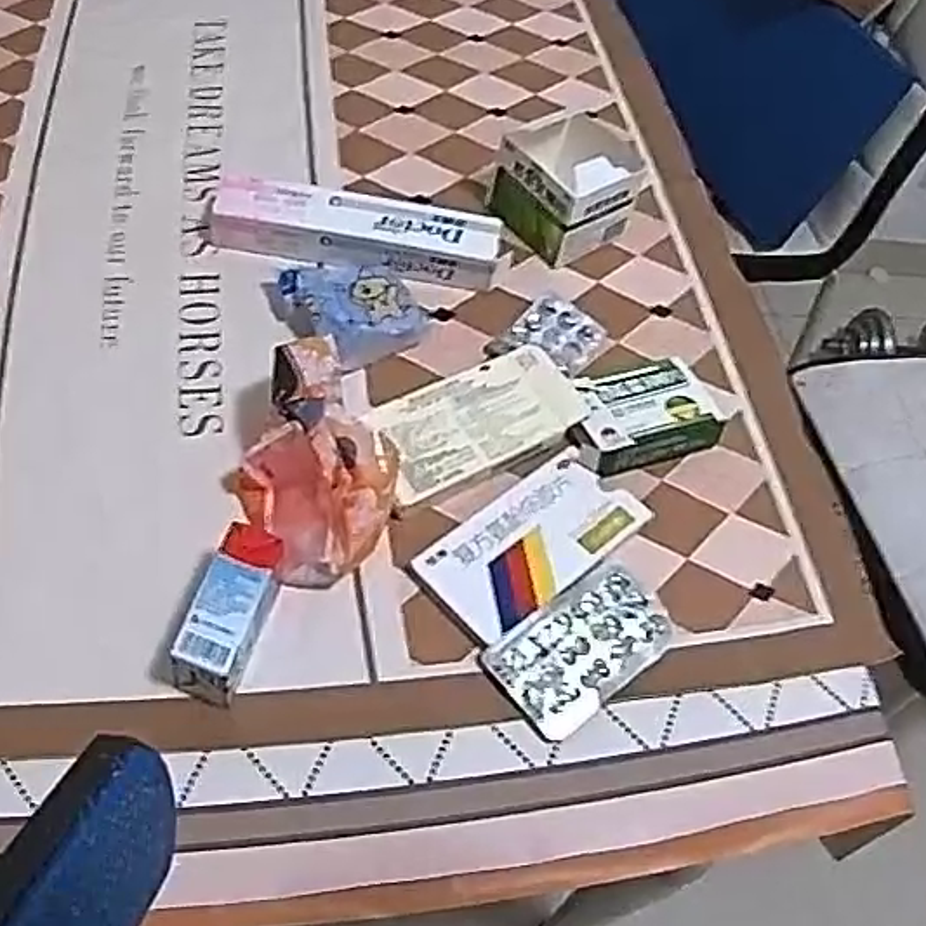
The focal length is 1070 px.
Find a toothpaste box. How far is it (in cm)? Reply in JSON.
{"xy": [357, 226], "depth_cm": 74.2}
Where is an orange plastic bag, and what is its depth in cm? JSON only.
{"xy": [313, 496], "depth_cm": 58.6}
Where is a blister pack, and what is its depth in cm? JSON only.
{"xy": [582, 652], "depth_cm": 61.4}
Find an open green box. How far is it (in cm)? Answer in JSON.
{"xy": [568, 188], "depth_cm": 76.3}
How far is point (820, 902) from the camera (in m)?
1.15
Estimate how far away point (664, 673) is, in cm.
62.5
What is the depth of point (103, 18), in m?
0.86
